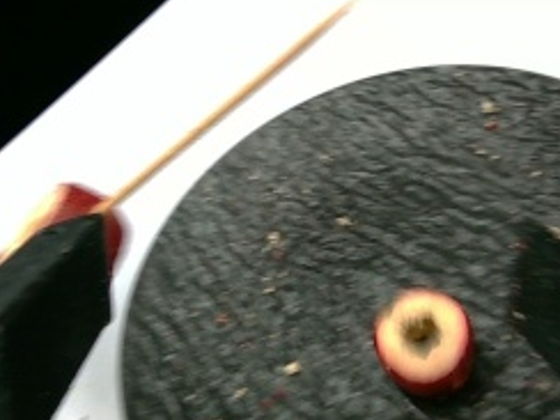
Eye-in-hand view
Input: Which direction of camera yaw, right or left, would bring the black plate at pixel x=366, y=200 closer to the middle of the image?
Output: right
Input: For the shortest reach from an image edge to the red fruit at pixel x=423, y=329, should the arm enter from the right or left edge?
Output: right
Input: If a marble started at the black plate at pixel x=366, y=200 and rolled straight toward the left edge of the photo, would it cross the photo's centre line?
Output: yes
